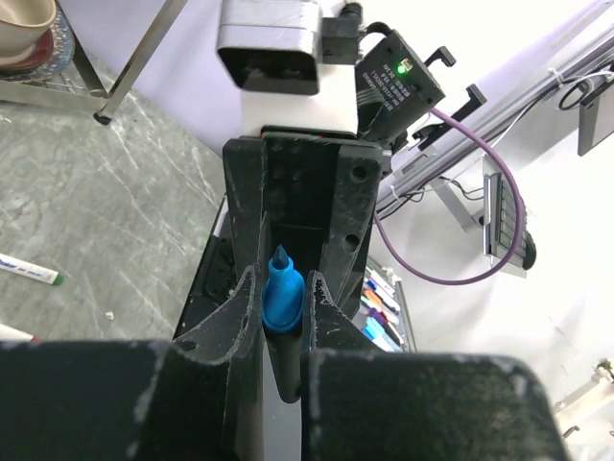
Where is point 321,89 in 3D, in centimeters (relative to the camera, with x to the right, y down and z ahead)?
(0.8, -6.8, 17.9)

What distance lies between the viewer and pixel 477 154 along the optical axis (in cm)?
76.6

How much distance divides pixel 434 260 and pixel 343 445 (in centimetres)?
109.1

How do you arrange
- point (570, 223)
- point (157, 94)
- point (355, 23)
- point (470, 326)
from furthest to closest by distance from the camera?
point (470, 326)
point (570, 223)
point (157, 94)
point (355, 23)

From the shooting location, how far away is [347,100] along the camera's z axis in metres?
0.180

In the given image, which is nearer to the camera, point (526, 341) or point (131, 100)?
point (131, 100)

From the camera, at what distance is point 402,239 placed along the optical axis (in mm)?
1023

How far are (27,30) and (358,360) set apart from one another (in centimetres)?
52.5

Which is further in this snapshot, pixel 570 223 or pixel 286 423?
pixel 570 223

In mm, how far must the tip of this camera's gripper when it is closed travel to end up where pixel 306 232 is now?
60

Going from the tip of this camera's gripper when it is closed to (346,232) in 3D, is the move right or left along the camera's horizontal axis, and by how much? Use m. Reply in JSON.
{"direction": "right", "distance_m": 0.025}

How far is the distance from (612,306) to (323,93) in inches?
56.70

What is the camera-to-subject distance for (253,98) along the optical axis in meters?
0.183

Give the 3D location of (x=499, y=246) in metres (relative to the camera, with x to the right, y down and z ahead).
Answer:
(0.329, 0.023, 0.635)

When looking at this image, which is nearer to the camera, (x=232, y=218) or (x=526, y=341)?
(x=232, y=218)

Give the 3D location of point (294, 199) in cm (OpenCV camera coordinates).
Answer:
(-0.6, -1.8, 19.7)

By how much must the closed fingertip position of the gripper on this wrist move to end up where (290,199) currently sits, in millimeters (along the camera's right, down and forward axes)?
(-2, -35, 48)

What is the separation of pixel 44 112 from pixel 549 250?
1.192 metres

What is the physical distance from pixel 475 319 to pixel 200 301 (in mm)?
1030

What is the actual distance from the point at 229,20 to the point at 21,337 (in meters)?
0.318

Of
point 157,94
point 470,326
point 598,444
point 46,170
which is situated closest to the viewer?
point 46,170

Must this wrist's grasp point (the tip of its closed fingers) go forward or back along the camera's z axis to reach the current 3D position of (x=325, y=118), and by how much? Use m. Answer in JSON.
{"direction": "forward", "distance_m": 0.035}

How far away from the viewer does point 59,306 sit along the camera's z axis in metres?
0.357

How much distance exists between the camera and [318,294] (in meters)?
0.113

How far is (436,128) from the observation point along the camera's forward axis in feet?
1.717

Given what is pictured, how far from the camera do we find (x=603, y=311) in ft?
3.961

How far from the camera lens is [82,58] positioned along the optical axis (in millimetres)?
525
